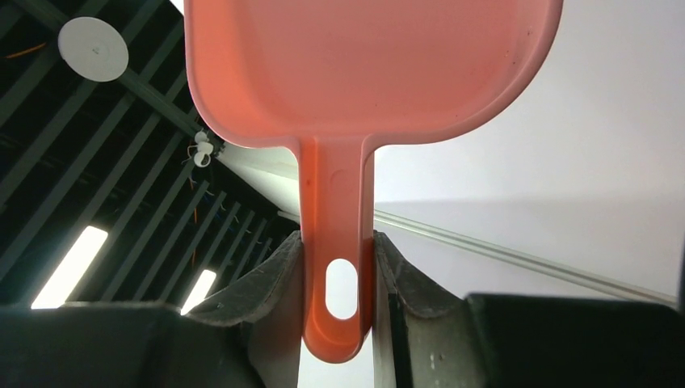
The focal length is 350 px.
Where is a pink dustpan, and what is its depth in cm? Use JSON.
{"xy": [331, 78], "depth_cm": 13.8}
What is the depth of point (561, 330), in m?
0.032
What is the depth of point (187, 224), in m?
2.383
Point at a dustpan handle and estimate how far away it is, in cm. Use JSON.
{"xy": [336, 178], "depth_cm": 12.0}
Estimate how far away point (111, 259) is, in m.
2.041
